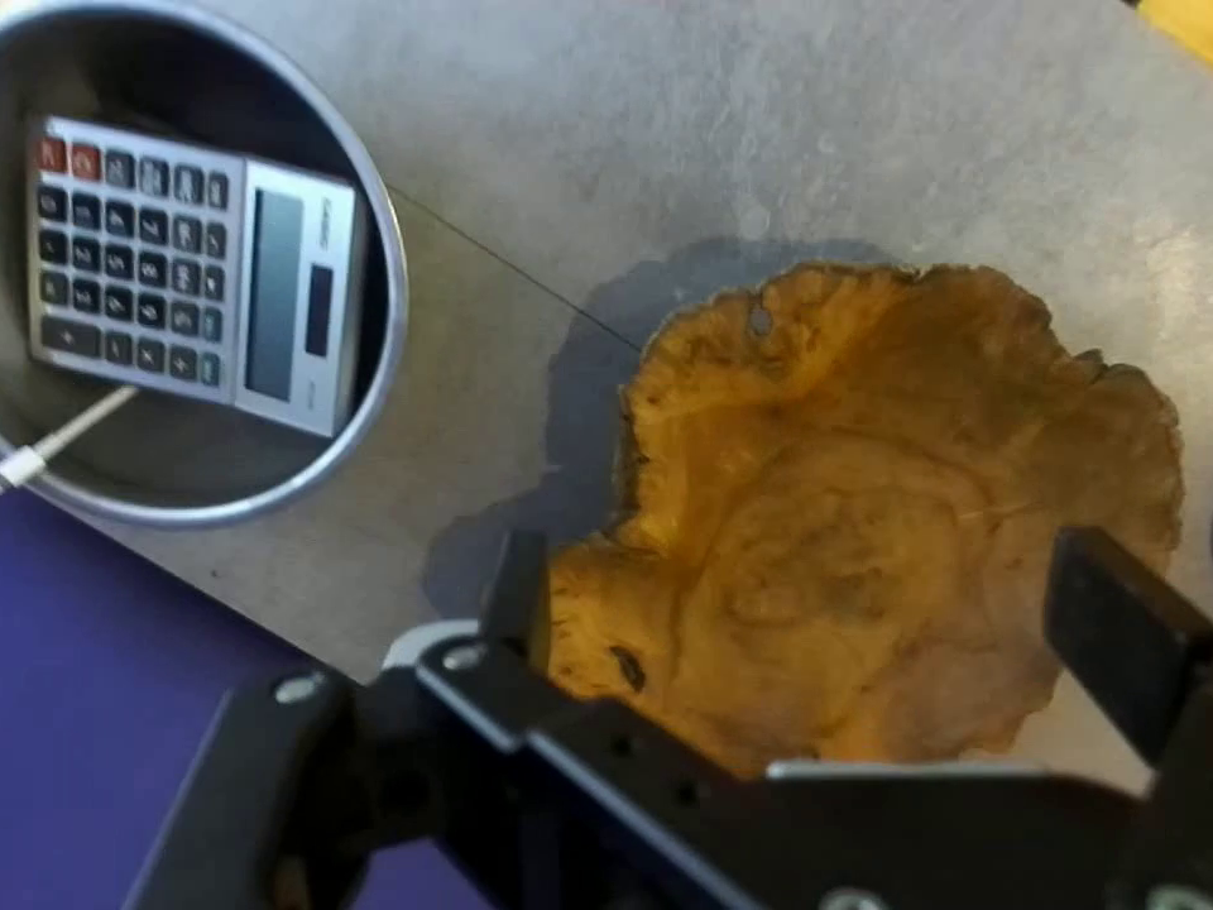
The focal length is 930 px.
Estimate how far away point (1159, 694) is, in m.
0.13
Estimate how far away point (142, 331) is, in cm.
37.3
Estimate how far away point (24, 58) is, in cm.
35.1
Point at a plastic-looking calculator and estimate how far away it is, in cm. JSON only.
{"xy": [195, 242], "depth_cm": 35.7}
